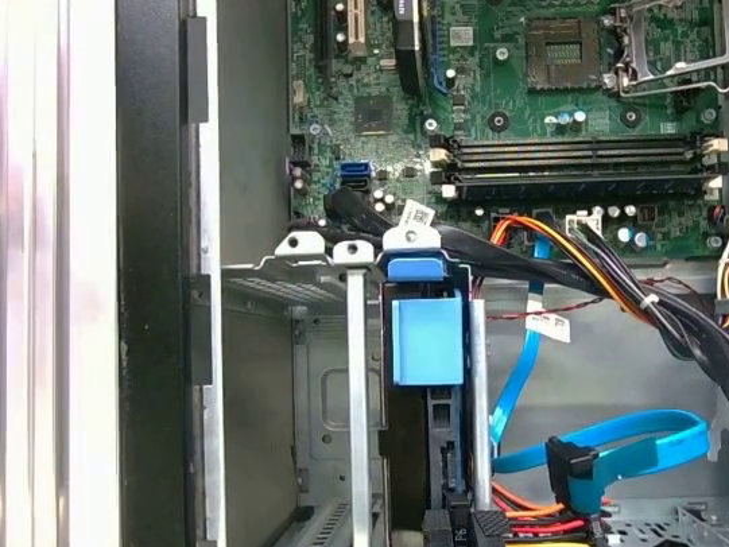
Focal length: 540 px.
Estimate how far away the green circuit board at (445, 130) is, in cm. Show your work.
Actual span ≈ 24.3 cm
Endpoints: (291, 130), (720, 130)
Span in the image = 720 − 291 = 429 px
Distance from the camera = focal length × actual span / span in the image = 540 × 24.3 / 429 = 30.6 cm
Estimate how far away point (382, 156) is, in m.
0.30
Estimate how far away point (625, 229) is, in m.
0.29
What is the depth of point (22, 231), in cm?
33.1
